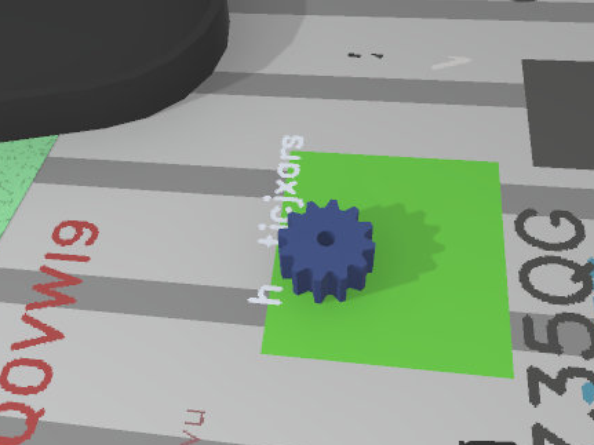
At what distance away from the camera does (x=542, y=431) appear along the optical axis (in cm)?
18.9

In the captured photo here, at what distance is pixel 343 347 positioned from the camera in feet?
0.671

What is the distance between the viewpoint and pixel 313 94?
265 mm

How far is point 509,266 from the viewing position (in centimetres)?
21.9

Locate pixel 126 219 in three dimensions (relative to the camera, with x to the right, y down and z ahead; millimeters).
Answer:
(-59, -1, 234)

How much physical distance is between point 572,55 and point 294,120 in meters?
0.111

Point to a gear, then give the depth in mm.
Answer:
(325, 262), 205 mm

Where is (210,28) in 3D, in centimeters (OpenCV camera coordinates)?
(-3.3, -7.4, 26.0)

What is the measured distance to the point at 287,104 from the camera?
0.862 ft

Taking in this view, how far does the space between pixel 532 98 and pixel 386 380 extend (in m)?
0.126

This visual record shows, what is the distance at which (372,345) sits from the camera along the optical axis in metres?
0.205

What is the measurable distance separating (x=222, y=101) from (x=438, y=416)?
0.465 feet

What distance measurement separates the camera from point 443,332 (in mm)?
207

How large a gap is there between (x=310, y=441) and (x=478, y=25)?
183mm

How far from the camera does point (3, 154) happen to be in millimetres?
252
